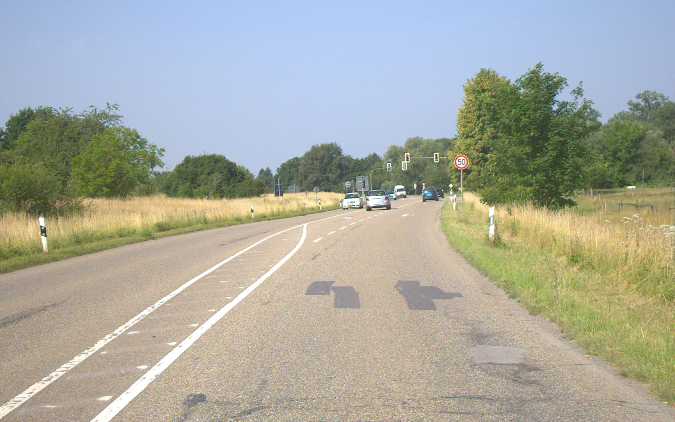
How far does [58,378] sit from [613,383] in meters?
4.49

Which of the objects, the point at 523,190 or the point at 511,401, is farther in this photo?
the point at 523,190

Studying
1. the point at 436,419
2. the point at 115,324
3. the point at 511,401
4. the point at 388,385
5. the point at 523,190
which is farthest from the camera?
the point at 523,190

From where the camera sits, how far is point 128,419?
8085 millimetres

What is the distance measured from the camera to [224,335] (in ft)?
41.4

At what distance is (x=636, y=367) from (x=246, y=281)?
1061 cm

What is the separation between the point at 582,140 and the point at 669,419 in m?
40.6

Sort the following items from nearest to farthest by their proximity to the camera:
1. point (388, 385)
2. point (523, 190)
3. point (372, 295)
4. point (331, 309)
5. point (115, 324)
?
point (388, 385)
point (115, 324)
point (331, 309)
point (372, 295)
point (523, 190)

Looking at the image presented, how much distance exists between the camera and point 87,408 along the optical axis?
8.46m

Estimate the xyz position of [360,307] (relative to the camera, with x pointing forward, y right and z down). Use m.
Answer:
(15.64, 0.33, 1.30)

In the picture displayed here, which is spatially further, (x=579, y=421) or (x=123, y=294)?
(x=123, y=294)

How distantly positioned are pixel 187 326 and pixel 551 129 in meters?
36.5

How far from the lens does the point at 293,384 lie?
379 inches

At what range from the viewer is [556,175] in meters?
47.5

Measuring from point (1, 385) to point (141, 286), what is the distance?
31.8 ft

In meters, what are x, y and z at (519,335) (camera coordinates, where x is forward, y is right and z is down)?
(12.94, 1.98, 1.37)

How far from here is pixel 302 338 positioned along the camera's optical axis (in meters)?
12.4

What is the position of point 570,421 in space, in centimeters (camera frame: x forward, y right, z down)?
(822, 160, 145)

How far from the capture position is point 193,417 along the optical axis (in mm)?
8131

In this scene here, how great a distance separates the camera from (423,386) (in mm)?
9388

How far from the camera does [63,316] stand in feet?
47.7

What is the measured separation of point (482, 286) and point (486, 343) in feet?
22.5
